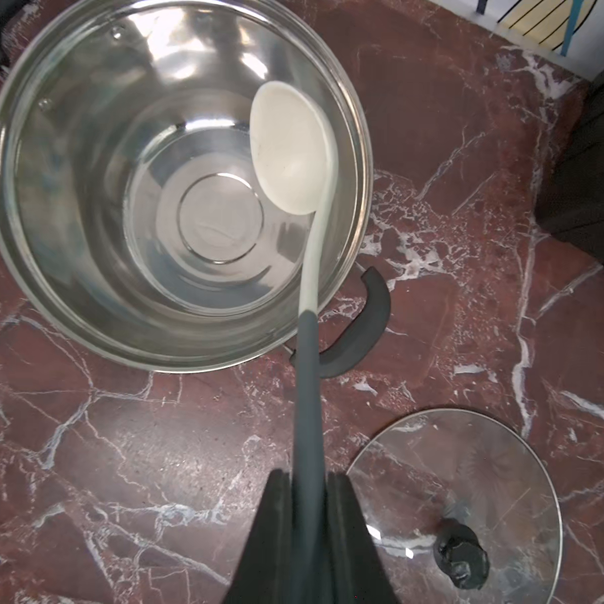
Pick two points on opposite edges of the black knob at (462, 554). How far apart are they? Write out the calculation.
Real span: about 4.1 cm
Edge pixels: (443, 570), (478, 541)
Span in pixels = sqrt((478 - 443)^2 + (570 - 541)^2) = 45 px
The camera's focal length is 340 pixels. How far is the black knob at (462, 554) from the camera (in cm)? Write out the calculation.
Distance from the camera = focal length * real span / span in pixels = 340 * 4.1 / 45 = 31.0 cm
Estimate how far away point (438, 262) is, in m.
0.365
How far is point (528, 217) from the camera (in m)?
0.376
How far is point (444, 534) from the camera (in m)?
0.335
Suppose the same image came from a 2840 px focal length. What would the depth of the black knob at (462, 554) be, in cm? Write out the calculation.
Distance from the camera = focal length * real span / span in pixels = 2840 * 4.1 / 45 = 258.8 cm
